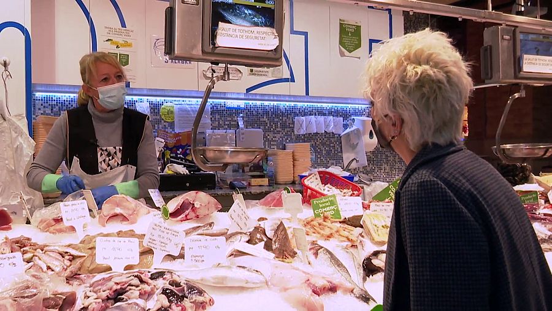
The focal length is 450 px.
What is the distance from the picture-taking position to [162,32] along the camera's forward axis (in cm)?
446

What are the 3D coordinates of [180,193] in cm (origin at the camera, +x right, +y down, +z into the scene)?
(-89, 35, 421)

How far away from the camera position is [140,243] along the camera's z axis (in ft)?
5.42

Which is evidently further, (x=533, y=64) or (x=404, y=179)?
(x=533, y=64)

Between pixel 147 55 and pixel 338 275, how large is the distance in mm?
3476

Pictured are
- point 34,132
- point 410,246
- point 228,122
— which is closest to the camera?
point 410,246

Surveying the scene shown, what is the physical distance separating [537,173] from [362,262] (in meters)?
4.26

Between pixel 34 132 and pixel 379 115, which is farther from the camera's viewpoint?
pixel 34 132

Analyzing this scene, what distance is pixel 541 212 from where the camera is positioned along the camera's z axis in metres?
2.57

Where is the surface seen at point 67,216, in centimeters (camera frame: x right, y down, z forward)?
(-85, 25, 185)

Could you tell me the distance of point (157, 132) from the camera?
16.2 feet

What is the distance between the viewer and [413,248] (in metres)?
1.05

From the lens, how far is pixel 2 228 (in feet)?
6.53

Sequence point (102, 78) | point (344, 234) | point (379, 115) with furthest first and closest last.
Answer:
1. point (102, 78)
2. point (344, 234)
3. point (379, 115)

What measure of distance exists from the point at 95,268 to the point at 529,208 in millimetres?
2338

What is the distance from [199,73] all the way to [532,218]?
3277mm

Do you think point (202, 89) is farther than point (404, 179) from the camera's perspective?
Yes

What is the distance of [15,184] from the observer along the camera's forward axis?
3197mm

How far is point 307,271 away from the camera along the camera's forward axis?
155 centimetres

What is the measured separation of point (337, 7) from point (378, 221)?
3.77 meters

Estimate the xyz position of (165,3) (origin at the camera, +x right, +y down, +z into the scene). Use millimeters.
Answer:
(-1088, -1488, 4449)

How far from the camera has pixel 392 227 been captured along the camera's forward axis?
1.17 metres

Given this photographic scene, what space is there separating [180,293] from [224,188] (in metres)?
3.39
